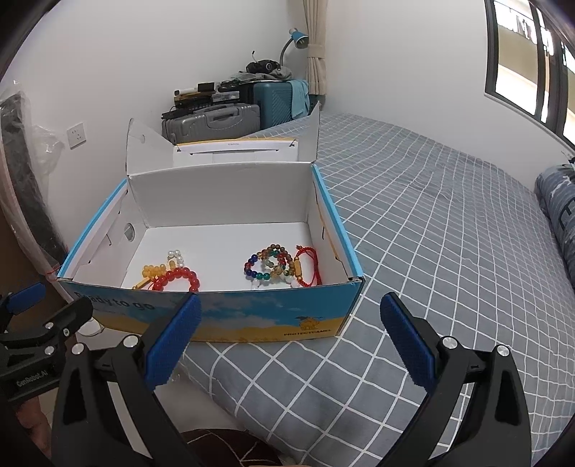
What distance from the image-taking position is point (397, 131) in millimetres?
1017

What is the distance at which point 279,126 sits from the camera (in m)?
0.991

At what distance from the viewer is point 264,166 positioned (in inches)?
13.34

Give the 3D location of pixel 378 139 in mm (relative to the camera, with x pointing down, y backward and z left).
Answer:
(-454, -940, -409)

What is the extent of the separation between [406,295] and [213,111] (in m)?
0.973

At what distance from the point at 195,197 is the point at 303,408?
1.163ft

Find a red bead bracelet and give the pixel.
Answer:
(178, 280)

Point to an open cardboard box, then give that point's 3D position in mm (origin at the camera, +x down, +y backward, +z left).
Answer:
[252, 320], at (82, -198, 40)

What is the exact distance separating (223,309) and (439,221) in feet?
1.748

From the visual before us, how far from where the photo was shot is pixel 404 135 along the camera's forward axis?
0.982 meters

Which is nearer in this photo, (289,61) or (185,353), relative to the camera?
(185,353)

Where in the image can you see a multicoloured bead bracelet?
[268,264]

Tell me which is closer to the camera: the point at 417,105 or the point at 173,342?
the point at 173,342

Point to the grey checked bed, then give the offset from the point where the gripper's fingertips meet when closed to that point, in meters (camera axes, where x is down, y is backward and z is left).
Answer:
(449, 233), offset (-0.038, -0.304, -0.370)

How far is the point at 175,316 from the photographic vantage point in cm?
8.0

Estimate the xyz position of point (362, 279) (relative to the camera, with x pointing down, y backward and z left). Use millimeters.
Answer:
(38, -178, -58)

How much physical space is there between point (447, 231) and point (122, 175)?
4.160 ft

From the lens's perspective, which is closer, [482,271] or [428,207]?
[482,271]

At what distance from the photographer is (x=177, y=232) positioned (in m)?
0.378

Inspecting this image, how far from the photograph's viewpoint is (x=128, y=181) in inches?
12.18

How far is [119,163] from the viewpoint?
2.480ft
